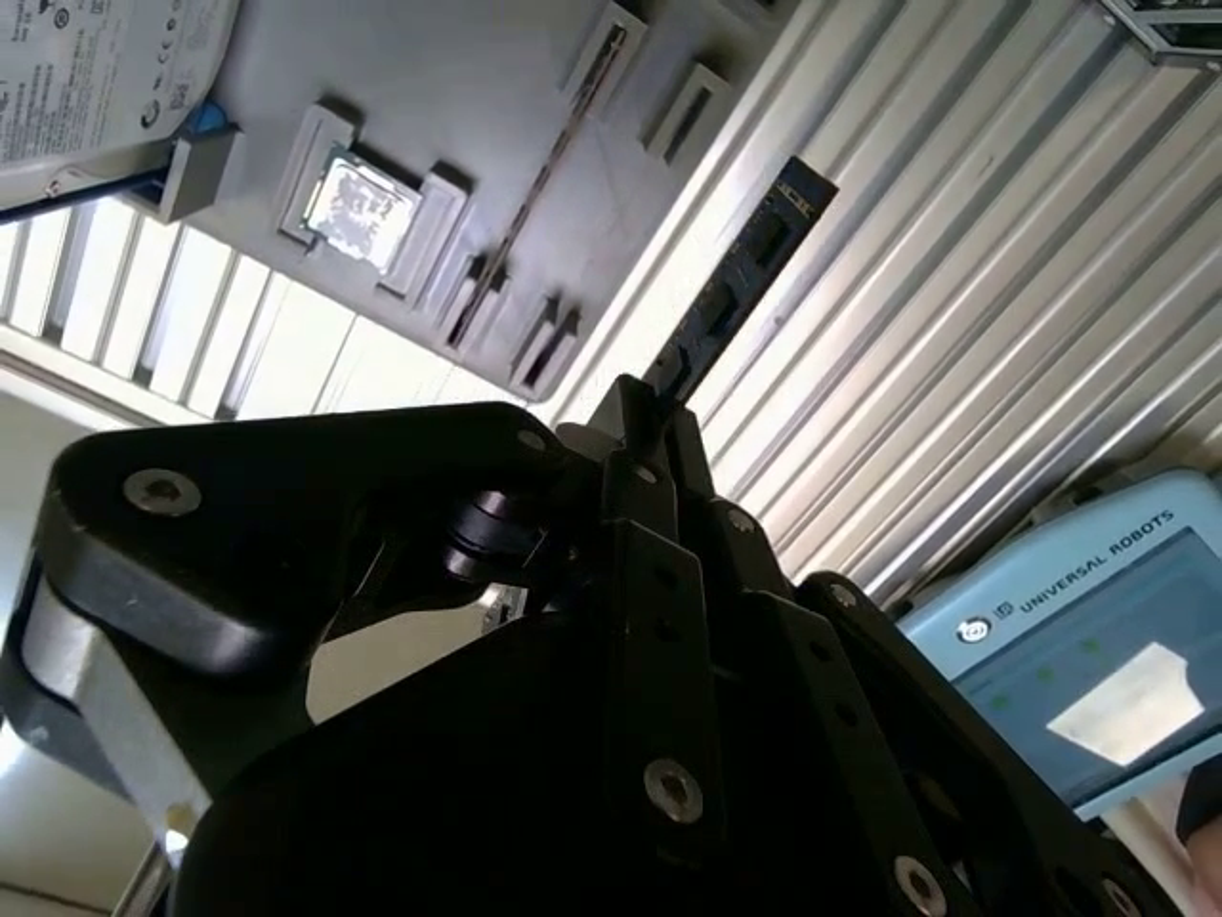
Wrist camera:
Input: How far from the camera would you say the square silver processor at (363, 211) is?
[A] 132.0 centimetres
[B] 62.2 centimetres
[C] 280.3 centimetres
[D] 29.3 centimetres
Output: [D]
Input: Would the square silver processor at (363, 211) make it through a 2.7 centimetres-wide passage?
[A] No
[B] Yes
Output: [A]
